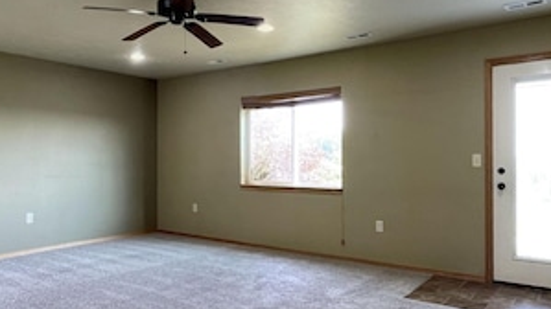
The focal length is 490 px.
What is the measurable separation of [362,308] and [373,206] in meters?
1.72

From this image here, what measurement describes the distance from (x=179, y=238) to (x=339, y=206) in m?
2.42

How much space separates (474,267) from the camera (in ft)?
14.7

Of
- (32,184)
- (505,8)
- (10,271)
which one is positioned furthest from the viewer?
(32,184)

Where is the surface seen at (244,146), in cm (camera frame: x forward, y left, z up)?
(635, 41, 11)

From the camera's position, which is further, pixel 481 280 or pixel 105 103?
pixel 105 103

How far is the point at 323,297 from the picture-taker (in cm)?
391

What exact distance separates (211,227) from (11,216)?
7.94ft

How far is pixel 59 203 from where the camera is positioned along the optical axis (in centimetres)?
598

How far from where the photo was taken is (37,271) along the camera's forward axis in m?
4.70

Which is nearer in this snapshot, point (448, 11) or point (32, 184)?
point (448, 11)

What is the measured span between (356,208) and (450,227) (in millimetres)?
1032

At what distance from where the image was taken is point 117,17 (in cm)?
401

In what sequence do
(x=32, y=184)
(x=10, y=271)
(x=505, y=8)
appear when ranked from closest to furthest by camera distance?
1. (x=505, y=8)
2. (x=10, y=271)
3. (x=32, y=184)

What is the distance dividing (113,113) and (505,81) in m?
4.81

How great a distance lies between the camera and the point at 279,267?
194 inches

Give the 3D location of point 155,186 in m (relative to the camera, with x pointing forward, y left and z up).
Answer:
(7.21, 1.79, -0.48)

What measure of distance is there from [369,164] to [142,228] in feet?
11.7

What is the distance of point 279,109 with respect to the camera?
611 centimetres

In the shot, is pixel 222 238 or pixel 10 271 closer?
pixel 10 271

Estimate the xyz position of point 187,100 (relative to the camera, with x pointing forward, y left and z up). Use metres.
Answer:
(6.91, 1.26, 0.77)

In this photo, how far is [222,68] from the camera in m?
6.42

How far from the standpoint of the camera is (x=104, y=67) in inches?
245
